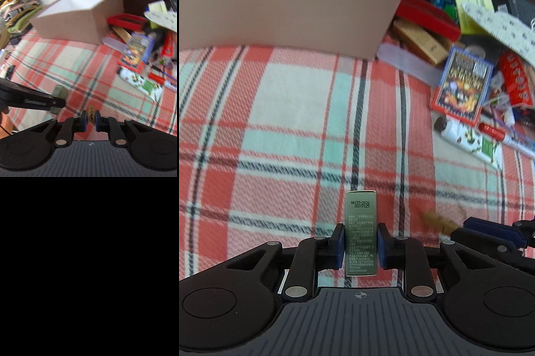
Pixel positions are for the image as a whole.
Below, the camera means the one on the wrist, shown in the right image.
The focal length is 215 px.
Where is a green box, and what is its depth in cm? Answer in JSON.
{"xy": [361, 230], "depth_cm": 14.0}
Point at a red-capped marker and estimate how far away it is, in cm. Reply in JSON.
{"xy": [505, 135], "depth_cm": 27.7}
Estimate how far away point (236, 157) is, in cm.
19.9
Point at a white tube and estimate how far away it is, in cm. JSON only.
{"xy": [469, 137], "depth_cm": 26.4}
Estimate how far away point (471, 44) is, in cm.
26.8
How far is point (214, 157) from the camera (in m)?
0.19
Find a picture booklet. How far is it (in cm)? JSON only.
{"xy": [464, 84], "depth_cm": 25.6}
